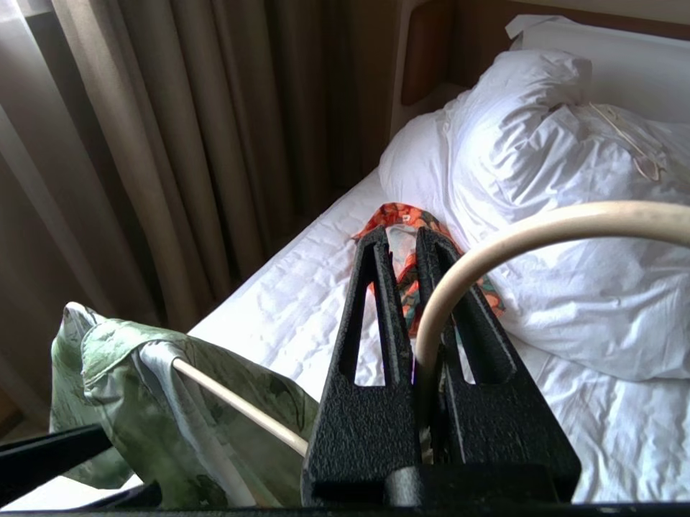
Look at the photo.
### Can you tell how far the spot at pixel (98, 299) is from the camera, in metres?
1.762 metres.

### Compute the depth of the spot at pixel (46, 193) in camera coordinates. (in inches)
60.7 inches.

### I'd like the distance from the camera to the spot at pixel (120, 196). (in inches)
68.6 inches.

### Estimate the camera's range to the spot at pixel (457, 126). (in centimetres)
114.9 centimetres.

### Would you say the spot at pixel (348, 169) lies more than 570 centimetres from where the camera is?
Nope.

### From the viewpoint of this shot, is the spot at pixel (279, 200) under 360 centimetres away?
Yep.

